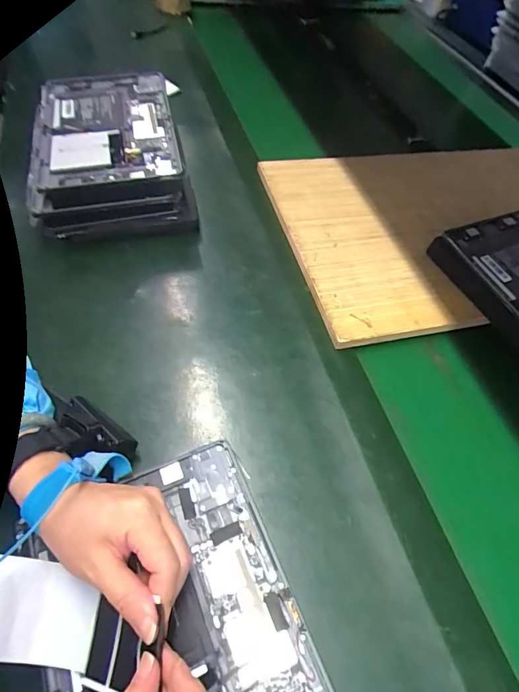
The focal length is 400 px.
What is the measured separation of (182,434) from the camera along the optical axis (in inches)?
15.25

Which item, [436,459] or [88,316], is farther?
[88,316]

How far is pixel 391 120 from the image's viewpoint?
100.2cm

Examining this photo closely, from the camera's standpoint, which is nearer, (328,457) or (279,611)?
(279,611)

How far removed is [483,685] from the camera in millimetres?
288

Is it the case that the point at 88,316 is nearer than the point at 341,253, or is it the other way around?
the point at 88,316

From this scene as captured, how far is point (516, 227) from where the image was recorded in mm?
529

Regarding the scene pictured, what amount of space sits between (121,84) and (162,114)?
11.4 cm

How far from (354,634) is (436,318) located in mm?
323

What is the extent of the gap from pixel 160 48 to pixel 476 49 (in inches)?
30.26

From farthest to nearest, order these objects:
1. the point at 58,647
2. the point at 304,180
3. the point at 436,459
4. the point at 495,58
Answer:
the point at 495,58, the point at 304,180, the point at 436,459, the point at 58,647

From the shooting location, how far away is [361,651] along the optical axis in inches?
11.87

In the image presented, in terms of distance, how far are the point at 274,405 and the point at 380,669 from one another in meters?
0.222

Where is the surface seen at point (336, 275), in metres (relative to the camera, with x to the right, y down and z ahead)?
(0.094, -0.086, 0.490)

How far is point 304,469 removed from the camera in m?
0.370

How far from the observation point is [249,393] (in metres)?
0.414

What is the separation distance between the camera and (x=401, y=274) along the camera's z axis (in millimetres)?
502

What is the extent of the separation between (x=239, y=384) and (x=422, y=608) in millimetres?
246

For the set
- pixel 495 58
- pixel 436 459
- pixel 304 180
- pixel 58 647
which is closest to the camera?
pixel 58 647

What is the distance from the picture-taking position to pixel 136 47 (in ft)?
3.236

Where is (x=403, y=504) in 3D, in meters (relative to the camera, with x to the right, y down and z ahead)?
(0.128, 0.141, 0.356)

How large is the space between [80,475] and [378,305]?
352mm

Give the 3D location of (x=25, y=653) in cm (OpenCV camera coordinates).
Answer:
(-14.9, 19.6, 25.7)
